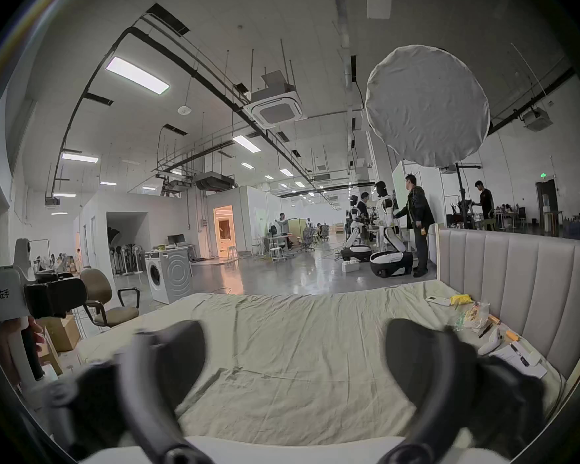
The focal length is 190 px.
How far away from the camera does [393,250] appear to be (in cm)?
292.8

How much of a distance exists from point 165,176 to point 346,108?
7.674m

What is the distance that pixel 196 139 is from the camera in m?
6.539

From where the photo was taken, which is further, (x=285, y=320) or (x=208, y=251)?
(x=208, y=251)

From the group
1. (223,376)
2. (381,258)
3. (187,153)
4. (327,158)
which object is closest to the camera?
(223,376)

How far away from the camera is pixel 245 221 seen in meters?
7.625

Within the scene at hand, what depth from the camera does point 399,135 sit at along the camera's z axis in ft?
3.379

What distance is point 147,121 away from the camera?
14.842 feet

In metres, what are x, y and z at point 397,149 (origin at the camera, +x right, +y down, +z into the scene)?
(0.763, -0.598, 1.123)

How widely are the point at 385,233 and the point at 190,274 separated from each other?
331.6 centimetres

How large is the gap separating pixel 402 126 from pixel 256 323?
4.853 ft

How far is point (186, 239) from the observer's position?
298.63 inches

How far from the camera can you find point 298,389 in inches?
16.34

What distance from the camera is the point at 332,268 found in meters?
4.002

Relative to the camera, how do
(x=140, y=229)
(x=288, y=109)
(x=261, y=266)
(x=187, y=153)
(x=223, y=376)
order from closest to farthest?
(x=223, y=376)
(x=288, y=109)
(x=261, y=266)
(x=140, y=229)
(x=187, y=153)

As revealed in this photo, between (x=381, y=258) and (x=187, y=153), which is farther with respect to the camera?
(x=187, y=153)

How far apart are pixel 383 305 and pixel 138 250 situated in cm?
786.8

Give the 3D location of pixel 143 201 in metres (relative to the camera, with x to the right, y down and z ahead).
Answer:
(-5.808, -1.253, 5.928)

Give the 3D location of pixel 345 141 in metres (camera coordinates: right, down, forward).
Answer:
(2.570, -4.242, 7.850)

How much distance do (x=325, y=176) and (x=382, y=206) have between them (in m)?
5.573

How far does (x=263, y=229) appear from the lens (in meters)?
8.113

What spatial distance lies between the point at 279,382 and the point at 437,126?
4.907ft
